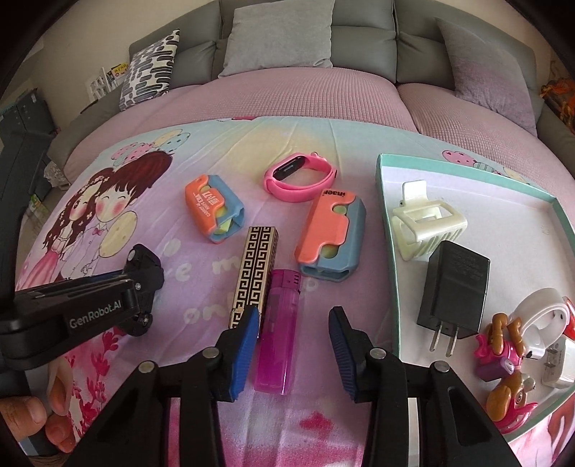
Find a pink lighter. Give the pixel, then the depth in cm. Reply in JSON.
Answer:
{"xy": [277, 337], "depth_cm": 12.5}

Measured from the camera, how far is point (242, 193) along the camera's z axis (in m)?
0.202

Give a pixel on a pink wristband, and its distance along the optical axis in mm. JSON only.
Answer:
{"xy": [298, 175], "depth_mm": 208}

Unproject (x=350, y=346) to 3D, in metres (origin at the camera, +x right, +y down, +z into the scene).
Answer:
(0.024, 0.037, 0.082)

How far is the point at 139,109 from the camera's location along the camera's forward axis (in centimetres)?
62.0

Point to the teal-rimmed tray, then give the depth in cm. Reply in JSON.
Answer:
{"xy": [386, 223], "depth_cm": 13.7}

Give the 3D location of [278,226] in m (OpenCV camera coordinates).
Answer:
(-0.011, -0.022, 0.177)

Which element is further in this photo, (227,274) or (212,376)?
(227,274)

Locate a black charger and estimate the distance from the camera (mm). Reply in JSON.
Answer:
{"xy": [456, 287], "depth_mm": 101}

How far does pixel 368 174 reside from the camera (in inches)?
7.86

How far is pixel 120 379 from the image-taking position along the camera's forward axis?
0.113 metres

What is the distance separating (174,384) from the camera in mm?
61

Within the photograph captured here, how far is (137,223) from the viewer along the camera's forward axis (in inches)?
7.94

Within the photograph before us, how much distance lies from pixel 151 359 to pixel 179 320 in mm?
39

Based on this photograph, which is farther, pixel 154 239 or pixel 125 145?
pixel 125 145

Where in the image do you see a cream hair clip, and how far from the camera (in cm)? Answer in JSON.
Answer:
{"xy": [427, 225], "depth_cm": 12.2}

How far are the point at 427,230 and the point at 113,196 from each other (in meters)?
0.369

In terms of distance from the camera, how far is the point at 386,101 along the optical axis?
0.355 m

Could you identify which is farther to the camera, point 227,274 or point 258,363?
point 227,274

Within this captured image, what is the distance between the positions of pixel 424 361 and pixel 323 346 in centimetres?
6.6

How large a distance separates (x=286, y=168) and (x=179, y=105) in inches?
20.82

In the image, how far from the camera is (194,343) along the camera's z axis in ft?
0.433

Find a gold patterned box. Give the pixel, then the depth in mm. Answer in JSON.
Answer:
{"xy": [254, 273], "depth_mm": 144}
